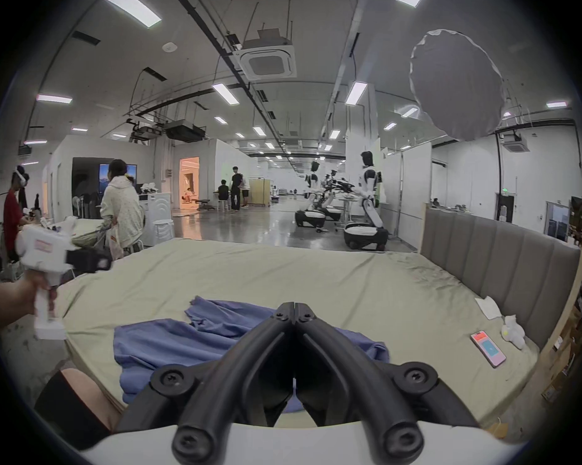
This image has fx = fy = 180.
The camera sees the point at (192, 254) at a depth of 97 centimeters.
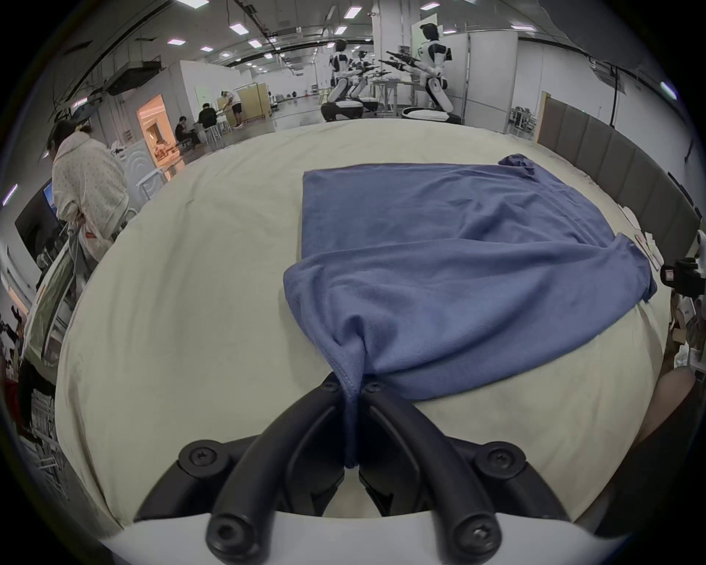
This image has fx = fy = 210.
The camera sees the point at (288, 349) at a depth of 14 centimeters.
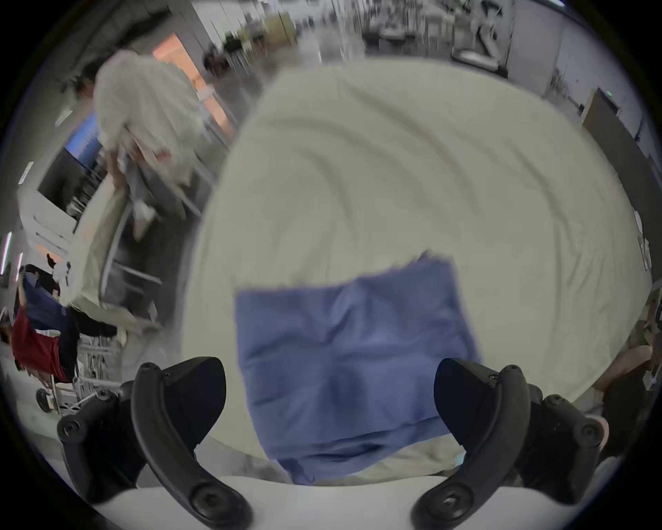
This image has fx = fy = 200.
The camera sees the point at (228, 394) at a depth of 20 centimeters.
